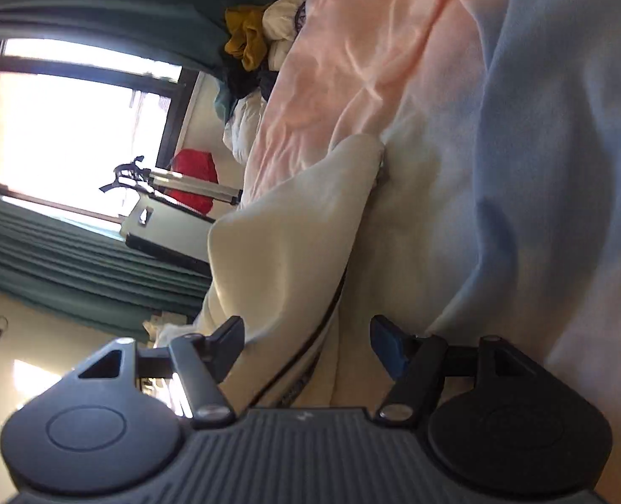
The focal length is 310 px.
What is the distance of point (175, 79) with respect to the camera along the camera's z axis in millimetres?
1319

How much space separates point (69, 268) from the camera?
154.9 centimetres

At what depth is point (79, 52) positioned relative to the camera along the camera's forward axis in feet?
3.45

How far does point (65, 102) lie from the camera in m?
1.19

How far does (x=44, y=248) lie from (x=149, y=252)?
1.28 meters

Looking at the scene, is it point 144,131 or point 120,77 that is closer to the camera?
point 120,77

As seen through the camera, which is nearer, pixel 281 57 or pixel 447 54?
pixel 447 54

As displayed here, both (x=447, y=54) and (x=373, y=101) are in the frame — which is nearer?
(x=447, y=54)

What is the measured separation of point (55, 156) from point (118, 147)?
1.482 feet

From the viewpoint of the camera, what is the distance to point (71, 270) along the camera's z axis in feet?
5.12

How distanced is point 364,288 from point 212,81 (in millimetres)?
1429

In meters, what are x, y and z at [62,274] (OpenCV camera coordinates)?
(-1.610, 0.150, 1.570)

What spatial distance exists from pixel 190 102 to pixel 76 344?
1.73m

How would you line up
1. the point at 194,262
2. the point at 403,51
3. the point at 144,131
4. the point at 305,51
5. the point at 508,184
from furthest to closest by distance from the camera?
1. the point at 144,131
2. the point at 194,262
3. the point at 305,51
4. the point at 403,51
5. the point at 508,184

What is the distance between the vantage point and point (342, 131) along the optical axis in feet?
0.79

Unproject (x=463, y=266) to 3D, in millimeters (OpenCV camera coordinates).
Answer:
(64, 6, 120)

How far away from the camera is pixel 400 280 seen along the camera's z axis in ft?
0.51

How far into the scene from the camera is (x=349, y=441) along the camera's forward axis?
5.1 cm

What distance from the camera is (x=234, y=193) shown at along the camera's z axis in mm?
1283

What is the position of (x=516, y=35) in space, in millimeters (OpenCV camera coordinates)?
(83, -87, 82)

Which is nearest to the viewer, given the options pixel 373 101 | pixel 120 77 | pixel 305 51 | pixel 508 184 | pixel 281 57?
pixel 508 184

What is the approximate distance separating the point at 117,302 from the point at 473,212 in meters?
2.21

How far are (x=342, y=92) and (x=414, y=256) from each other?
0.17 m
